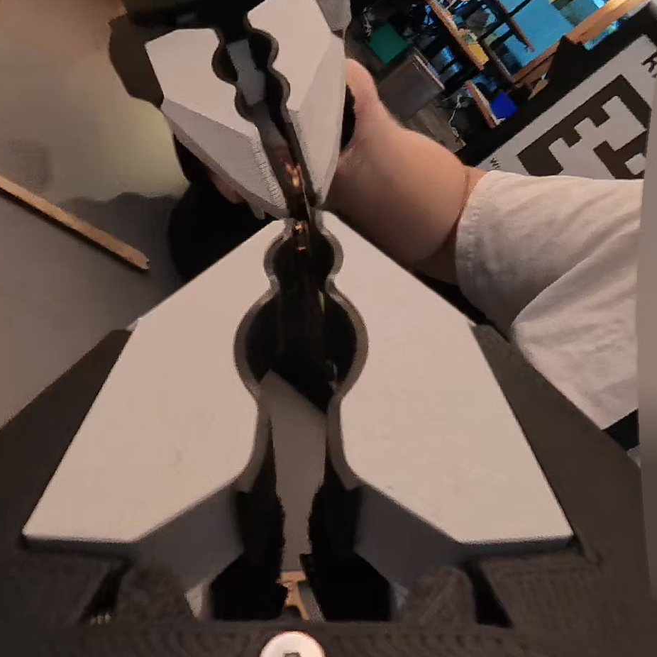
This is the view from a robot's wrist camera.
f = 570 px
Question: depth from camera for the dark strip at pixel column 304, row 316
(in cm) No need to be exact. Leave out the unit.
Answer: 28

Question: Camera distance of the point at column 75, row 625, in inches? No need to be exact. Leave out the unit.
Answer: 2

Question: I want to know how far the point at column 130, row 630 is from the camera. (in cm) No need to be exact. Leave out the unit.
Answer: 6

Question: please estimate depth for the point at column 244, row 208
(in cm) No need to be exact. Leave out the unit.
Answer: 28

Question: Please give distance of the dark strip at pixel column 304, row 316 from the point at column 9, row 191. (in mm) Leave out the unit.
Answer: 136

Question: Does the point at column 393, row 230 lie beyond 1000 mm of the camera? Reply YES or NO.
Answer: NO.

